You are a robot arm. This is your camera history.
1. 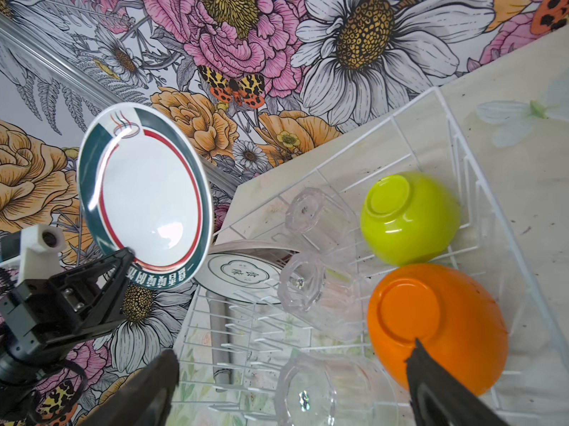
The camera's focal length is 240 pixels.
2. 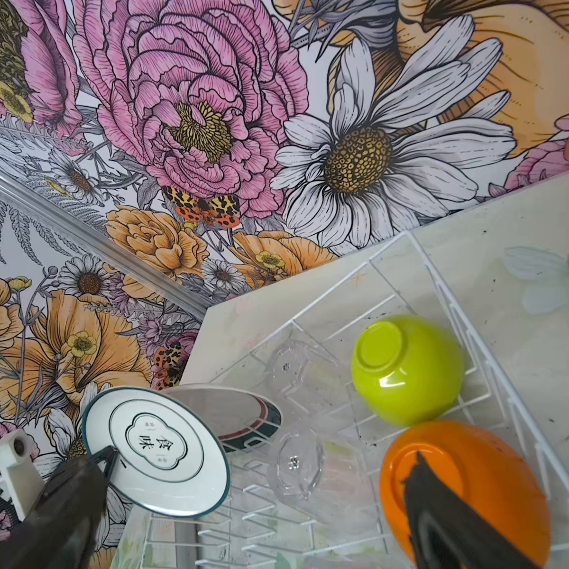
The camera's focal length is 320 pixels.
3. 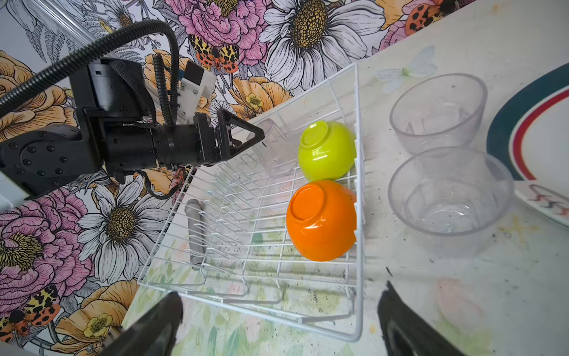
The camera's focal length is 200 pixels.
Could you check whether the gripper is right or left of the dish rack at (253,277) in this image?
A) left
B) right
B) right

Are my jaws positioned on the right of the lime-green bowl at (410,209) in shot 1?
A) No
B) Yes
A) No

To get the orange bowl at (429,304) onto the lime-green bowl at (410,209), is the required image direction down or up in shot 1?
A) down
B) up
B) up

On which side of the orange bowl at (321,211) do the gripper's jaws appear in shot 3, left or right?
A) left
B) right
A) left

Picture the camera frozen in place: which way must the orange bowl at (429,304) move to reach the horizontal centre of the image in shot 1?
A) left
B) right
A) left

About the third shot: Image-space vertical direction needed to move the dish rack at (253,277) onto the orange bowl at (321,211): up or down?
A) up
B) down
A) up

